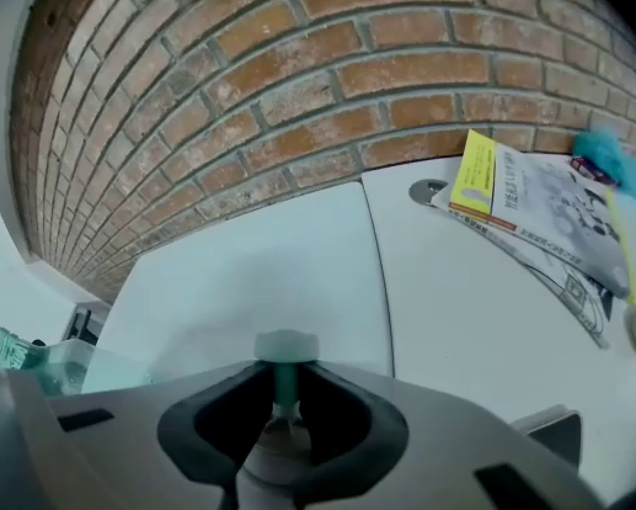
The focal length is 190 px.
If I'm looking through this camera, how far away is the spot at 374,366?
Approx. 5.9 inches.
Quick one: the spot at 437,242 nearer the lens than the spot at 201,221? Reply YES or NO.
YES.
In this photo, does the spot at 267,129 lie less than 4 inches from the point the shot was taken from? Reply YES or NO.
NO.
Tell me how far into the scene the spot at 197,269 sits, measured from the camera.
Approx. 13.0 inches.
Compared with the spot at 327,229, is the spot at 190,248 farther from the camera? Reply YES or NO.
YES.
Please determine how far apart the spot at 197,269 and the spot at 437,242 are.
Approx. 16.0 inches.
